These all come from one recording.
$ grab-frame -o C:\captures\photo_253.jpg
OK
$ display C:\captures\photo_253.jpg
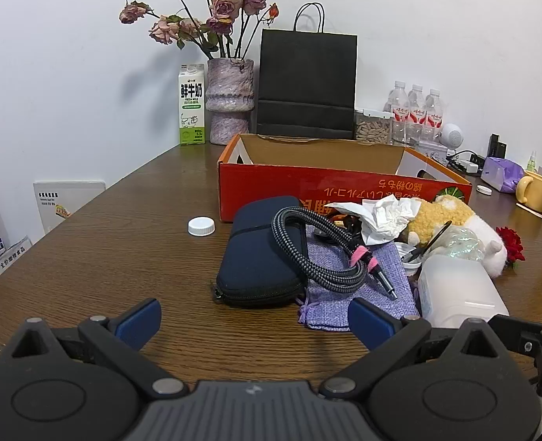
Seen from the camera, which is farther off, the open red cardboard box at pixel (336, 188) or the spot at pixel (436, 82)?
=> the spot at pixel (436, 82)
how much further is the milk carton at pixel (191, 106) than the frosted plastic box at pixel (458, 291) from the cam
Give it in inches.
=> approximately 23.0in
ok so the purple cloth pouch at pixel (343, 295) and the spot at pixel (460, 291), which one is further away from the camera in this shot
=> the purple cloth pouch at pixel (343, 295)
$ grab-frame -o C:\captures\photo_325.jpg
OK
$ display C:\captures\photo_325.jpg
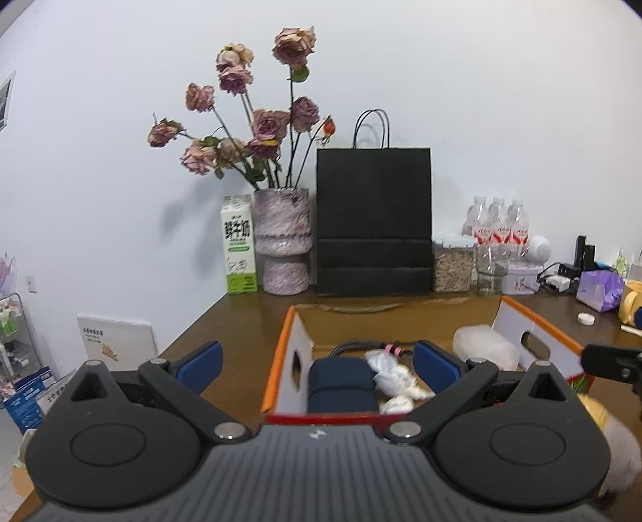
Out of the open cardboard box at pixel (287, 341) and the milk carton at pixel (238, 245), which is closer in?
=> the open cardboard box
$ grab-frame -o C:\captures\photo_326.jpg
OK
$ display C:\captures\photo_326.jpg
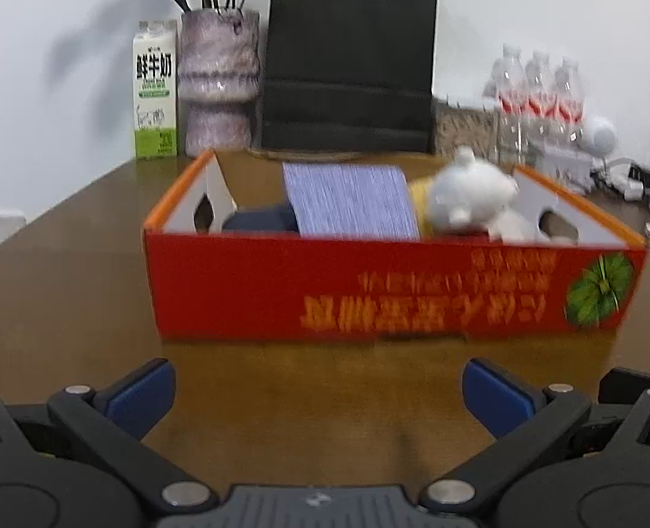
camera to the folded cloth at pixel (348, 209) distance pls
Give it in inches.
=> approximately 12.9in
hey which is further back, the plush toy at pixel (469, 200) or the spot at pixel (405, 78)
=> the spot at pixel (405, 78)
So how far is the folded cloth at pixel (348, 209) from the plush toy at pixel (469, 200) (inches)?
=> approximately 3.4in
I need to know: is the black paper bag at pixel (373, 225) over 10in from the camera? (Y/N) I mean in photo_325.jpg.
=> Y
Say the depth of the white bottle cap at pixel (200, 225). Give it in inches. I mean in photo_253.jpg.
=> approximately 12.6in
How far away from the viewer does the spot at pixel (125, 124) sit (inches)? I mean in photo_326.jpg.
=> approximately 30.8in
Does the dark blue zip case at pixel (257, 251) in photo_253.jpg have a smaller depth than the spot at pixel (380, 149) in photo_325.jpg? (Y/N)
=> Y
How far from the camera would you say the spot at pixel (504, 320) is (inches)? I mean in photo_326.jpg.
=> approximately 10.6in
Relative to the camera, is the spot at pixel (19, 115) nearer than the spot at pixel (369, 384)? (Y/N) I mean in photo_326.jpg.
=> N
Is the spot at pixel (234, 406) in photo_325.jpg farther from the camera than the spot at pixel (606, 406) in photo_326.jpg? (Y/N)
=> Y
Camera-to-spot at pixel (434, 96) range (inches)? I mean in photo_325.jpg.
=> approximately 25.6in
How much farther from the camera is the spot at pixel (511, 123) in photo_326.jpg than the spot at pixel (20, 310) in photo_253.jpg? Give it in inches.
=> 19.4in
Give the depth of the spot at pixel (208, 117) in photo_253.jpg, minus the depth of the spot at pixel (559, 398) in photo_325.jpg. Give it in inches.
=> 28.9in
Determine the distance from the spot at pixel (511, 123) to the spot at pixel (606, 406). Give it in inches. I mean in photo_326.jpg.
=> approximately 26.9in
